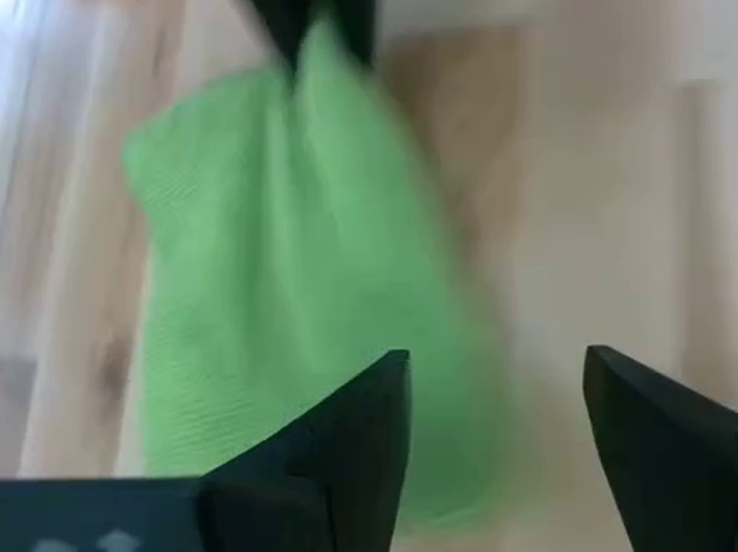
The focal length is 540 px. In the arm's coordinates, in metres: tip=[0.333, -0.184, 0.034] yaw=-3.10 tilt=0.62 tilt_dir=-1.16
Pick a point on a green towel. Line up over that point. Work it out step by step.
Green towel: pixel (285, 131)
Spot straight below the gripper: (530, 382)
Offset right in the image ≈ -0.082 m
Offset up in the image ≈ 0.090 m
Image right, in the arm's axes = (cos(yaw), sin(yaw)) = (cos(-3.10), sin(-3.10)) = (-0.999, -0.042)
Image up, in the arm's axes = (-sin(yaw), cos(yaw)) = (0.042, -0.999)
Move = offset right × image right + offset up × image up = -0.082 × (-0.999, -0.042) + 0.090 × (0.042, -0.999) = (0.086, -0.086) m
Target = tip + move = (0.333, -0.184) + (0.086, -0.086) = (0.419, -0.270) m
Length of the move = √(0.086² + (-0.086)²) = 0.122 m
Already lined up (within 0.02 m)? 0.122 ≥ 0.02, so no
